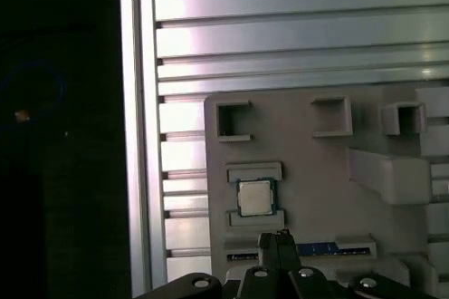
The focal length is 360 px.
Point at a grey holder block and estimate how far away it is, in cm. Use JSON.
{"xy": [401, 178], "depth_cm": 22.5}
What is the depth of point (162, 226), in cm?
37.2
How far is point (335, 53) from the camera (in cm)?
37.9
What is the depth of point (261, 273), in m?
0.110
